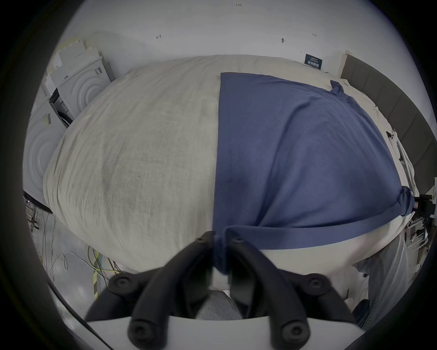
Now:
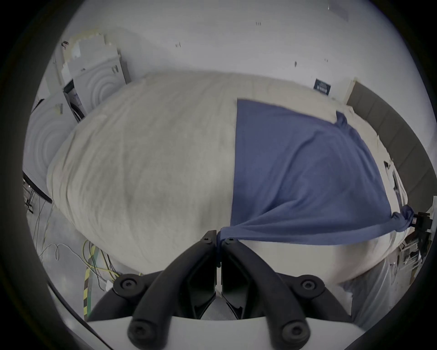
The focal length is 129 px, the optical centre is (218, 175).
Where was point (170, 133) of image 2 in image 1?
[149, 114]
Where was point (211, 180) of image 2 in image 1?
[190, 152]
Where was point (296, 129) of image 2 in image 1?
[288, 94]
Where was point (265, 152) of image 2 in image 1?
[254, 117]
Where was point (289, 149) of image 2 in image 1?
[282, 113]
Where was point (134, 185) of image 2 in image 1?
[111, 171]
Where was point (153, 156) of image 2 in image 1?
[131, 139]
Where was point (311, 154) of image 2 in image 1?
[309, 118]
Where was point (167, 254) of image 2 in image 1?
[143, 244]
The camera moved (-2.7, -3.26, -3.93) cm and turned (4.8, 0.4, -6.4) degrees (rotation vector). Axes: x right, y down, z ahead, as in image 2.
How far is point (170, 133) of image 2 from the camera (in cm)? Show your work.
Same point in image 1: (149, 114)
Lens distortion: too large to triangulate
Depth by eye ≈ 30.1 cm
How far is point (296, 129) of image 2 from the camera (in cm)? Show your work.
Same point in image 1: (288, 94)
Lens distortion: too large to triangulate
Depth by eye ≈ 33.3 cm
